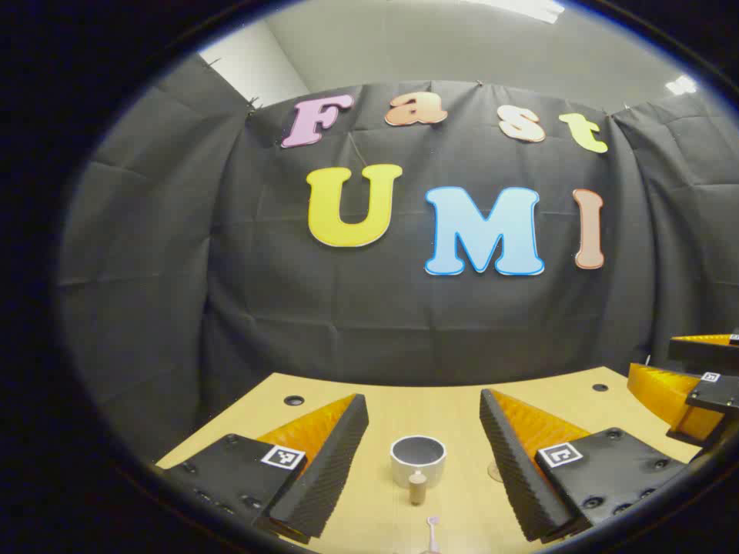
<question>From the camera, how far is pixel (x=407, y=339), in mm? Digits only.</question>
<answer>691</answer>
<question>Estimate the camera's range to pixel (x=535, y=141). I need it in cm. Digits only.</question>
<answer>57.2</answer>
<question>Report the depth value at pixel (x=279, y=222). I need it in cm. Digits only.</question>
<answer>78.2</answer>
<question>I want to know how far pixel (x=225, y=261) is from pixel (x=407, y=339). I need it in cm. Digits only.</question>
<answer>73.5</answer>
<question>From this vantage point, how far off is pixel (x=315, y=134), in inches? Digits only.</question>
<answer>29.3</answer>
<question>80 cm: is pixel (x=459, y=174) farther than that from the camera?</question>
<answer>no</answer>
